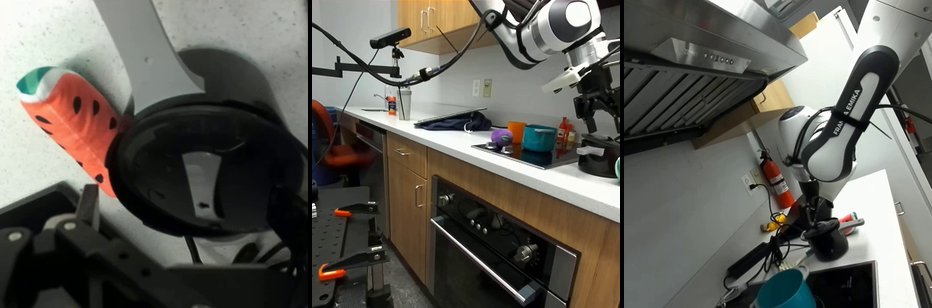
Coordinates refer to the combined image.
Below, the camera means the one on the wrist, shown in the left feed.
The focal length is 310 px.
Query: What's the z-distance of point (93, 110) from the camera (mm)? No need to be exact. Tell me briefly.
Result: Point (93, 110) is at a depth of 214 mm.
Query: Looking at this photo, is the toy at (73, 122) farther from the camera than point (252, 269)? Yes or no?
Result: Yes.
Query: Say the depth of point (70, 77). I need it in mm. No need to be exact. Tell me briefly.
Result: Point (70, 77) lies at roughly 196 mm from the camera.
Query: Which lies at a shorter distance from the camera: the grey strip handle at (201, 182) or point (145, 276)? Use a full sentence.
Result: Between the grey strip handle at (201, 182) and point (145, 276), the one closer to the camera is point (145, 276).
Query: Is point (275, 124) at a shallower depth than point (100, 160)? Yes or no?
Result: Yes.
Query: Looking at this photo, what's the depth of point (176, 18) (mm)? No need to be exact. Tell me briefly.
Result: The camera sees point (176, 18) at a depth of 210 mm.
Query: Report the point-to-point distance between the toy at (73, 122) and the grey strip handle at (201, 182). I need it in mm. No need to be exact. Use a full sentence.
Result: The toy at (73, 122) and the grey strip handle at (201, 182) sit about 91 mm from each other.
